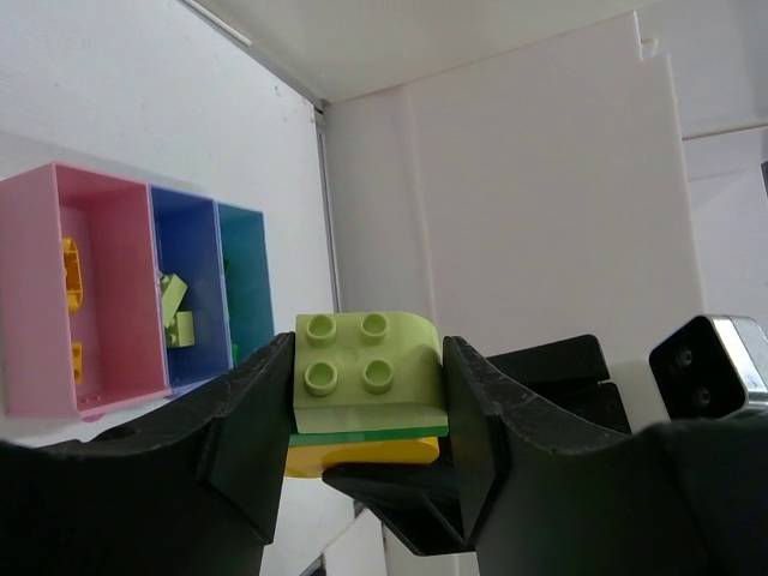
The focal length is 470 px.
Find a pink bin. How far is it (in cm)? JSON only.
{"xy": [114, 288], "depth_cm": 37.9}
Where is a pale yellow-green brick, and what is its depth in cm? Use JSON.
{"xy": [366, 361], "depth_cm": 13.7}
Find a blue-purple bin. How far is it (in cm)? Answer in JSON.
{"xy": [192, 240], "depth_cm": 44.3}
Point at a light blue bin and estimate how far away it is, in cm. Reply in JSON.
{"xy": [247, 264], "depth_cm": 51.2}
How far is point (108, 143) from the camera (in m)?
0.42
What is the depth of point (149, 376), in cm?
36.6
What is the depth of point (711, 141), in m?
1.09
